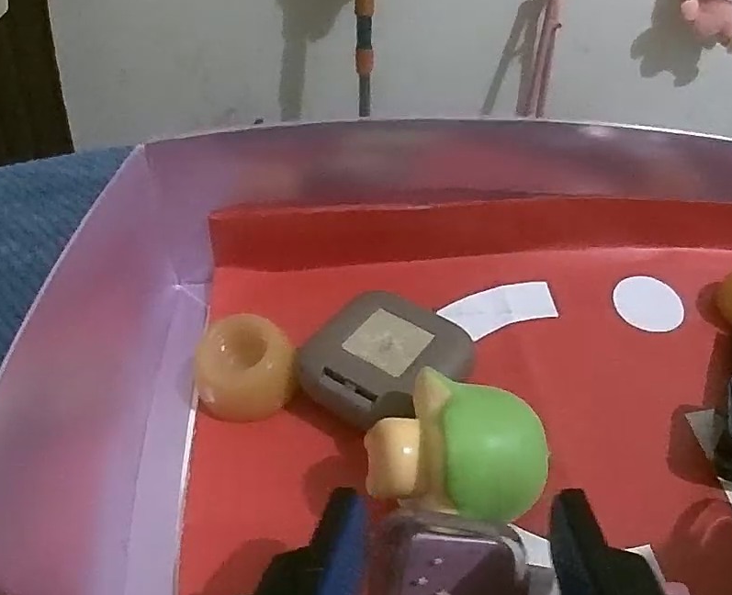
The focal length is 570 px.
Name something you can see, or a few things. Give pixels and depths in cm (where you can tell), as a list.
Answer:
- box (28, 419): 11.2 cm
- orange ring (243, 377)
- grey-brown square case (386, 359): 17.4 cm

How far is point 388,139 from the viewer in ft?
0.67

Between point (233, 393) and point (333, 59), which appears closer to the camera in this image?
point (233, 393)

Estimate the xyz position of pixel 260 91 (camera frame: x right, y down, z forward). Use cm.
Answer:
(-24.1, -45.3, 118.0)

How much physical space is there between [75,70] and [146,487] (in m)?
1.26

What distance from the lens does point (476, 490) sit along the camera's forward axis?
12.8cm

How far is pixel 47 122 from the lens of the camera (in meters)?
1.07

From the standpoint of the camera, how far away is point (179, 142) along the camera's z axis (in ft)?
0.64

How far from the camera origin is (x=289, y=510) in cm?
15.5

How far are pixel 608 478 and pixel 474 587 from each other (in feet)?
0.24

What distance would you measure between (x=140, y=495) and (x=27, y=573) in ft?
0.20

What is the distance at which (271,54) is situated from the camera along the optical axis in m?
1.12

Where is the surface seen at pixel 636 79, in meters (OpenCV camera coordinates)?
(0.601, -0.524, 1.138)

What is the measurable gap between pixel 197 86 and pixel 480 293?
1.13m

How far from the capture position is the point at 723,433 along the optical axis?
0.495ft

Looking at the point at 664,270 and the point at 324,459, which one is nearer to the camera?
the point at 324,459

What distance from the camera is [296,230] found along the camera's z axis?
221 mm
